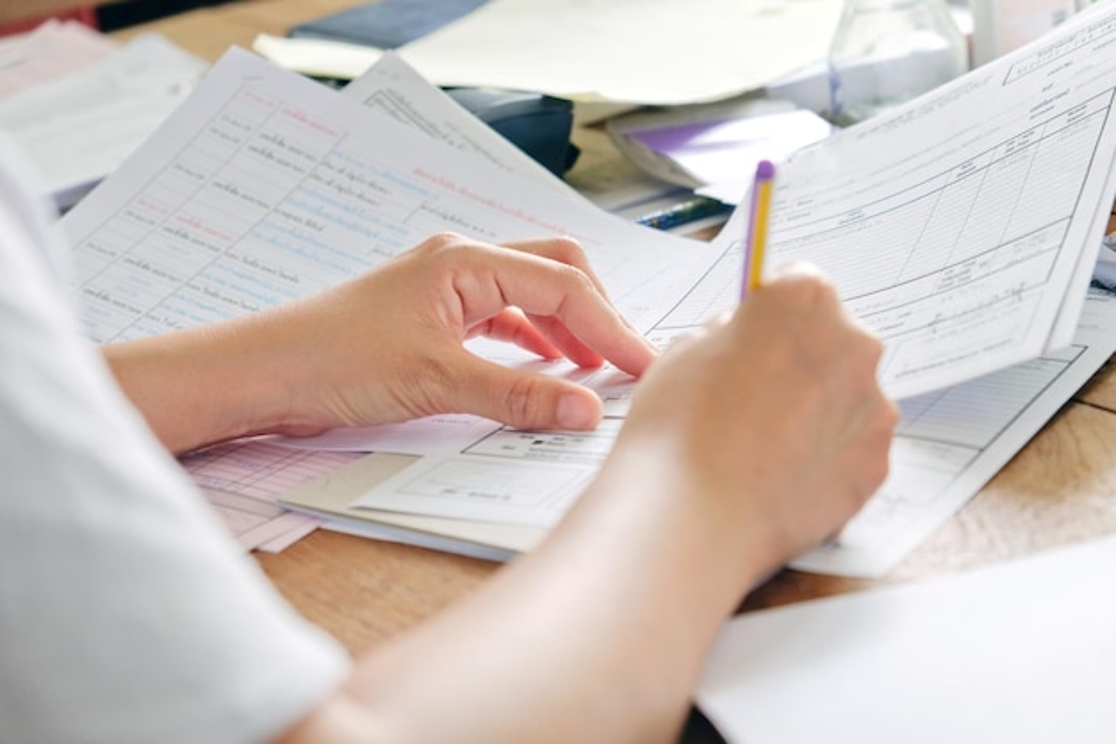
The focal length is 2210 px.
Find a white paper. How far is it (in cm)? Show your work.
Location: (314, 211)
Edge pixels: (79, 206), (710, 248)
Apparent span = sqrt((710 - 79)^2 + (248 - 206)^2) = 632 px
Actual span: about 26.8 cm
Depth = focal length * actual span / apparent span = 2210 * 26.8 / 632 = 93.7 cm
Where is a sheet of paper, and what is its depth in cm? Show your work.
Location: (441, 118)
Edge pixels: (364, 74), (580, 197)
Apparent span = sqrt((580 - 364)^2 + (197 - 74)^2) = 249 px
Actual span: about 11.1 cm
Depth = focal length * actual span / apparent span = 2210 * 11.1 / 249 = 98.5 cm
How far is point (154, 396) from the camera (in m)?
0.789
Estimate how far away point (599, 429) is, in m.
0.758
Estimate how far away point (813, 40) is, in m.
1.115
